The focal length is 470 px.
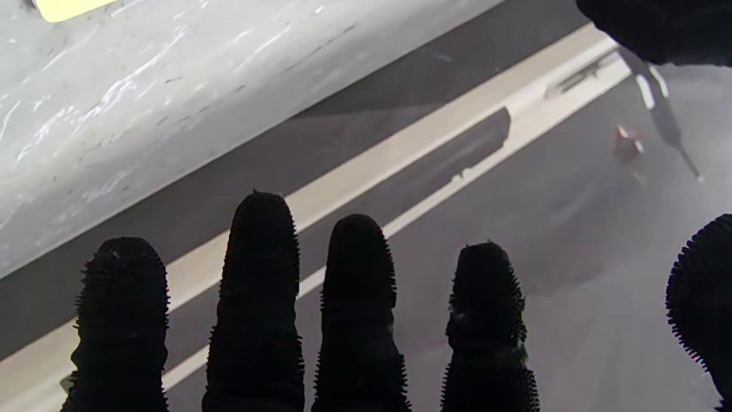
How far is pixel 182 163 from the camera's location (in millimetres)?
436

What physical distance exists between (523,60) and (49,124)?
59.8cm

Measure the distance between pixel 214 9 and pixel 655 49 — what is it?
0.215 meters

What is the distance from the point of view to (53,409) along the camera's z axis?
0.385 metres

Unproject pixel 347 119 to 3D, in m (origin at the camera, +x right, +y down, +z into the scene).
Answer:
(-0.023, -0.101, 0.561)

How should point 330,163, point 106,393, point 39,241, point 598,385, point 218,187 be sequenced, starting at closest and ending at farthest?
1. point 106,393
2. point 39,241
3. point 218,187
4. point 330,163
5. point 598,385

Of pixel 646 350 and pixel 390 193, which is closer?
pixel 390 193

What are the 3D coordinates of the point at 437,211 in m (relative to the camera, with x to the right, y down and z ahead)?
(0.088, 0.007, 0.596)

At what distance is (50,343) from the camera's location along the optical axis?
0.398 meters

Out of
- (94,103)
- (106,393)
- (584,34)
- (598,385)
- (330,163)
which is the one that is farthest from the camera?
(584,34)

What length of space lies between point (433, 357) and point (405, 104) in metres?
0.310

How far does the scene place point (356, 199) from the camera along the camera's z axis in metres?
0.558

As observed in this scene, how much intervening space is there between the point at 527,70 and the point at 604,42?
16.2cm

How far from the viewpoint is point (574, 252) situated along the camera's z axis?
0.673 meters

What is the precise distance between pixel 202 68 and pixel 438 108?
0.382 m

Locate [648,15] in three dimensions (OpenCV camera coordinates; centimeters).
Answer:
(13.5, -9.1, 23.4)

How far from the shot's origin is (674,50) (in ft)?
0.762

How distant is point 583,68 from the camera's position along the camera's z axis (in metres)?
0.715

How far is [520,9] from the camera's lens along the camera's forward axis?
67.6cm

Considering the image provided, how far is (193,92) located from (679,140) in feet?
2.564

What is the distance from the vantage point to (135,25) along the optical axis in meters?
0.205

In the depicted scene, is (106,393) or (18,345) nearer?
(106,393)
